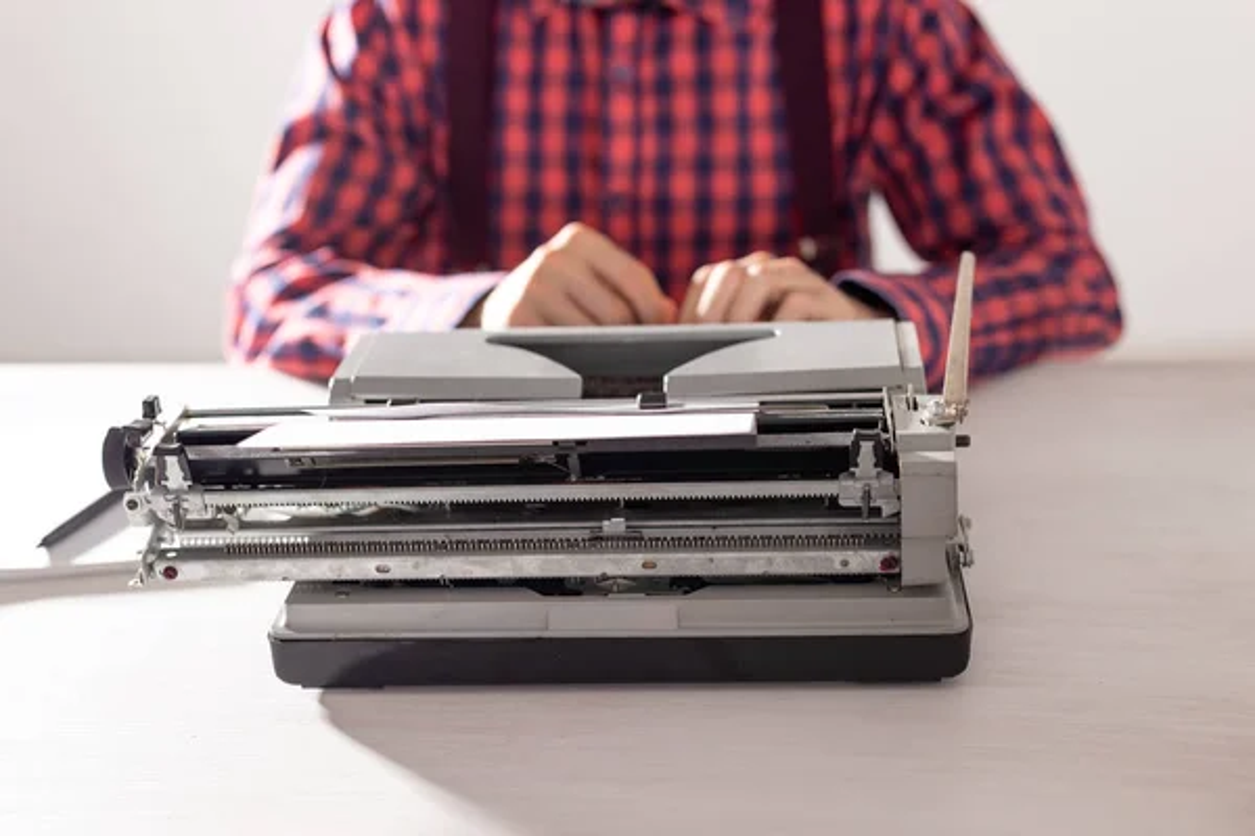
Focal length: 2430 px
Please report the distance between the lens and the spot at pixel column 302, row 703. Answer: 100.4 cm
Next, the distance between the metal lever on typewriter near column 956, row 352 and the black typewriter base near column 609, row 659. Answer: 19.4 cm
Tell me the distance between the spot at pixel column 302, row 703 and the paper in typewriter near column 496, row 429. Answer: 14.1 cm
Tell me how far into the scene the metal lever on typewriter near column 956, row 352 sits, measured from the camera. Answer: 101.7 cm
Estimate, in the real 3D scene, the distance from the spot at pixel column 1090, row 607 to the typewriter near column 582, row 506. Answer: 24.0 cm
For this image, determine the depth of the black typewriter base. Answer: 99.7 cm
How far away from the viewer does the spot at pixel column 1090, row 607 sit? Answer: 107.1 cm
